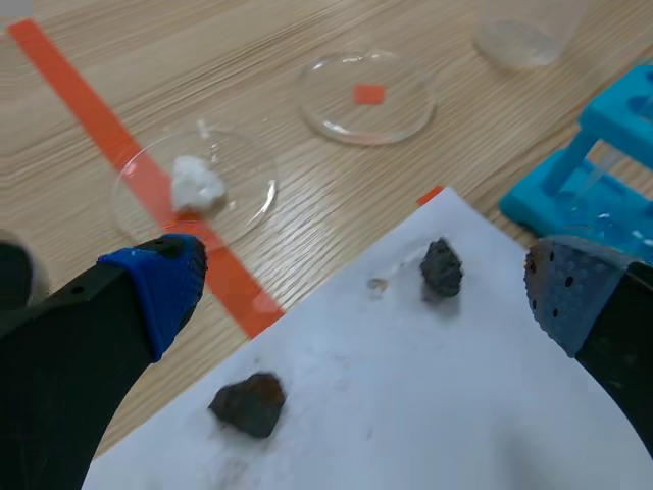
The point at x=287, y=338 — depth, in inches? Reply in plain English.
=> The picture puts the point at x=287, y=338 at a depth of 7.1 in.
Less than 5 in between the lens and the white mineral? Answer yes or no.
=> No
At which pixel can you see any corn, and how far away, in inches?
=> No corn in view, so I can't say.
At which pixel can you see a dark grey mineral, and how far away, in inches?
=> x=440, y=268, 7.2 in
